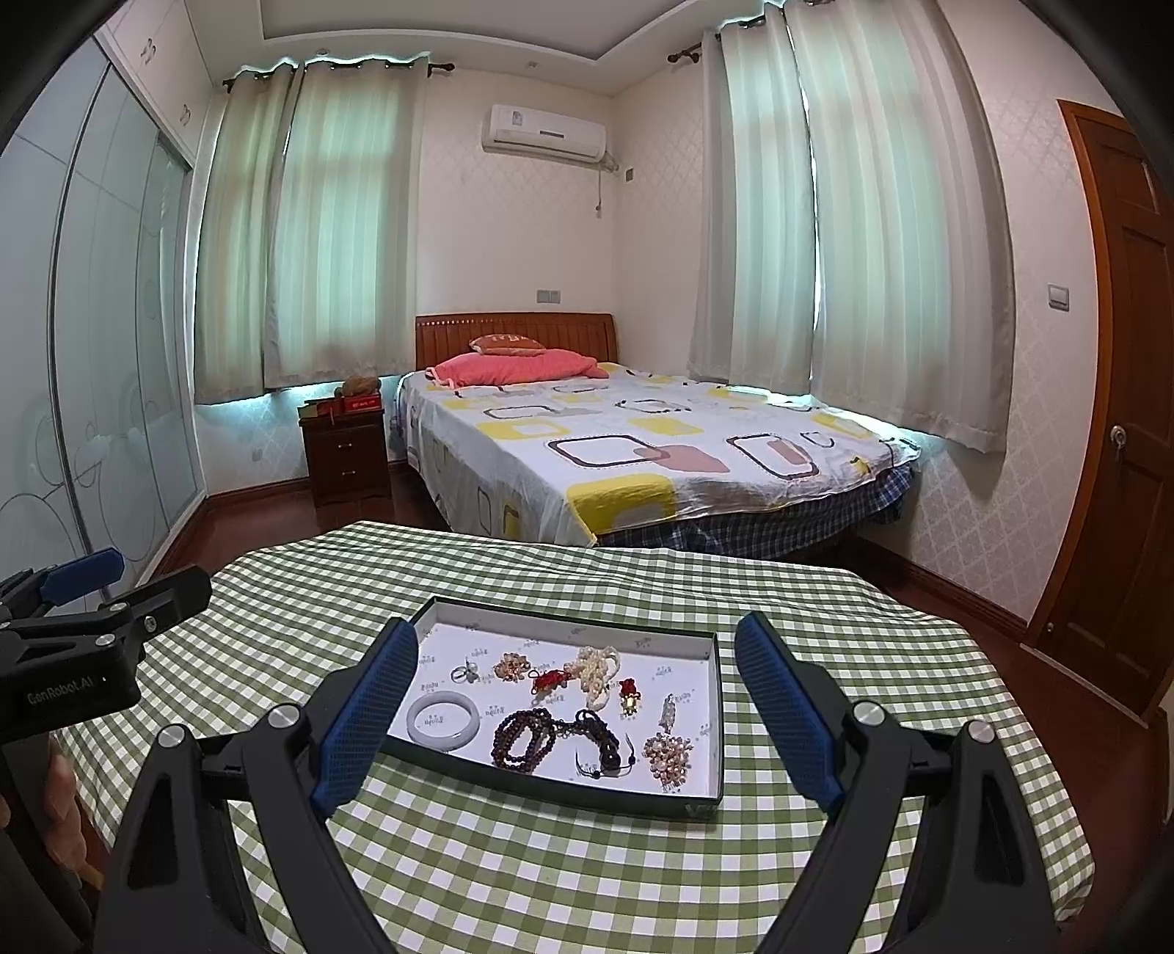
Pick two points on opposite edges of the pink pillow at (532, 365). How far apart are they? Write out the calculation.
Real size ≈ 93.2 cm
Edges: (428, 372), (596, 362)
Size in the image = sqrt((596 - 428)^2 + (372 - 362)^2) = 168 px
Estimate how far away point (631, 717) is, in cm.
38.5
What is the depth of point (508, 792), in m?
0.30
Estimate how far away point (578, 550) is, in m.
0.72
